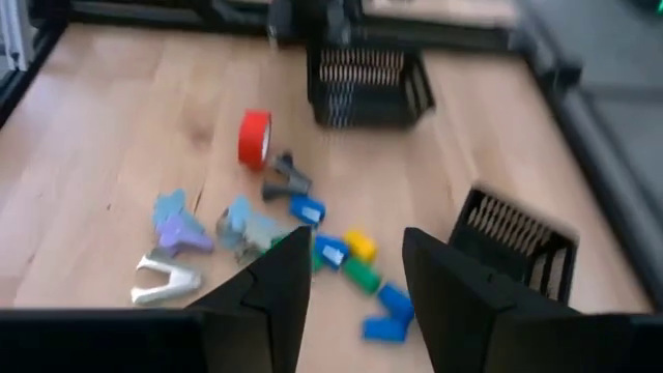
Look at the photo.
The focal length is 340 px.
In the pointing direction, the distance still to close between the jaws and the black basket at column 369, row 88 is 40 cm.
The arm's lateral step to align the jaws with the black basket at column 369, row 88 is 4 cm to the right.
